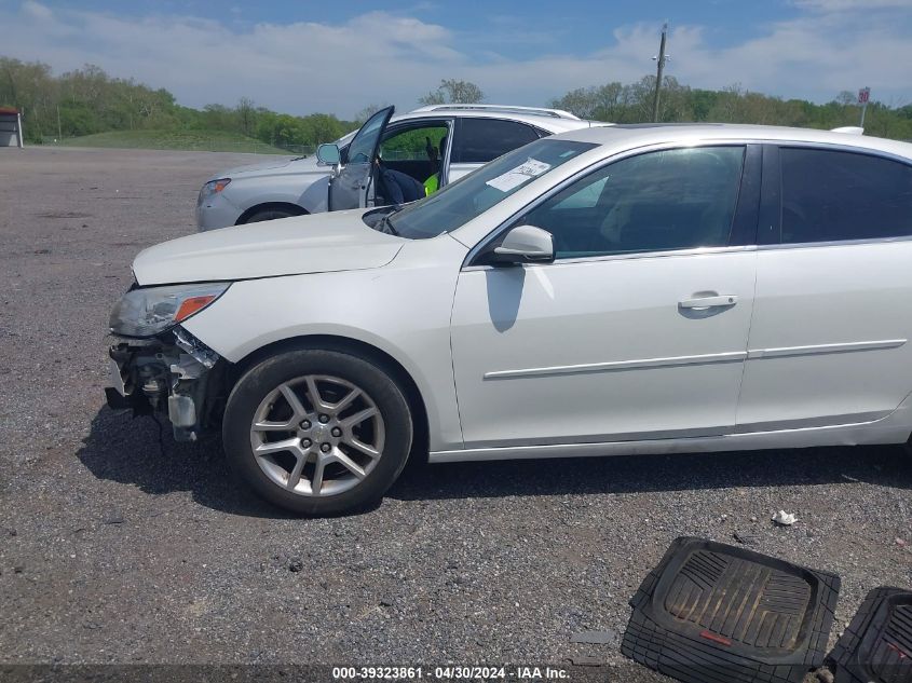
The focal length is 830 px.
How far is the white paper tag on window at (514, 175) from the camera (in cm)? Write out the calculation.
Opposite edges: (486, 182), (551, 166)
True size: about 33.9 cm
Size in the image = sqrt((551 - 486)^2 + (182 - 166)^2) = 67 px
Distance = focal length * true size / size in the image = 830 * 33.9 / 67 = 420.0 cm
